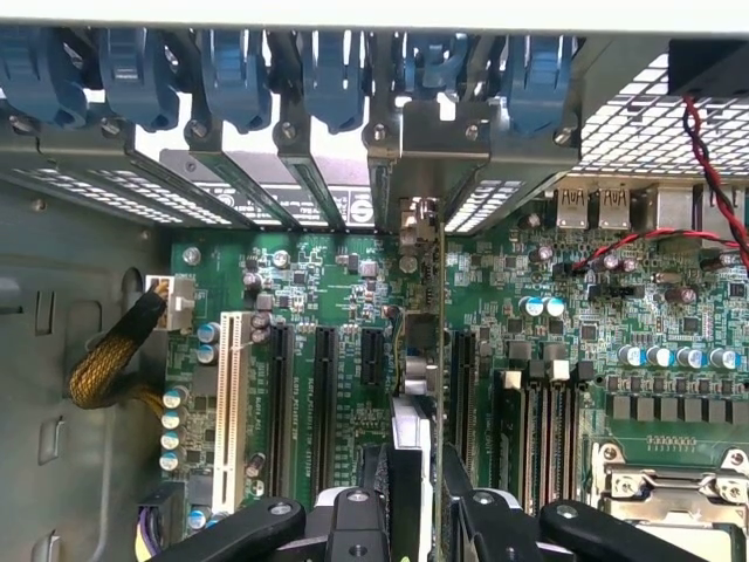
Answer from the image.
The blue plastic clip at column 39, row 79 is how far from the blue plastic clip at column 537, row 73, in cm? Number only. 9.8
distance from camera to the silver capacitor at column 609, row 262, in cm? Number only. 19.9
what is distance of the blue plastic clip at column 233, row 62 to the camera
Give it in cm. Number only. 8.8
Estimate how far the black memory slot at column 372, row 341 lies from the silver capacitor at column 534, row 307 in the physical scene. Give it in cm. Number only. 7.3
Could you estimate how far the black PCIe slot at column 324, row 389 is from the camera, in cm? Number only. 20.8
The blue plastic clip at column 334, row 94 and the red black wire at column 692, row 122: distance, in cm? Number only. 7.6
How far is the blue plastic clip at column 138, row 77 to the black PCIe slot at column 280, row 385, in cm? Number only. 14.6
